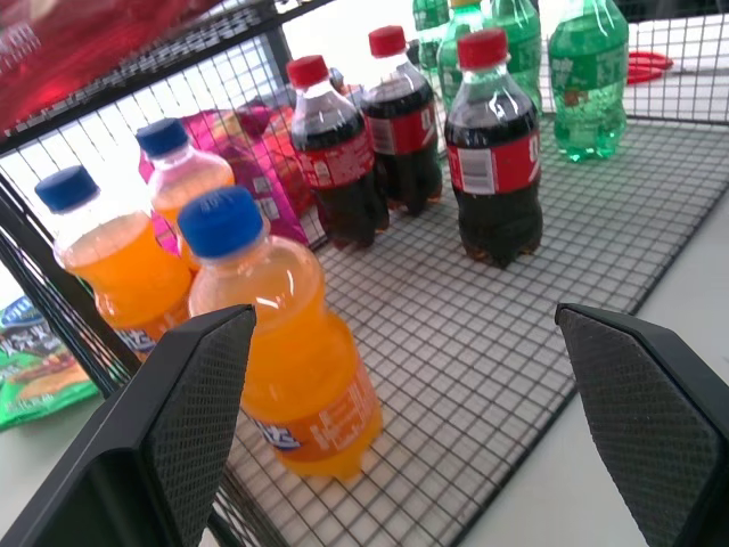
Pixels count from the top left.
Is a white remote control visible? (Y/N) N.
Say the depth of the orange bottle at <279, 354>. Approx. 179 millimetres.
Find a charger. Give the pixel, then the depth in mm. No charger visible.
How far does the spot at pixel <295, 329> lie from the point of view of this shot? Approx. 177 millimetres.
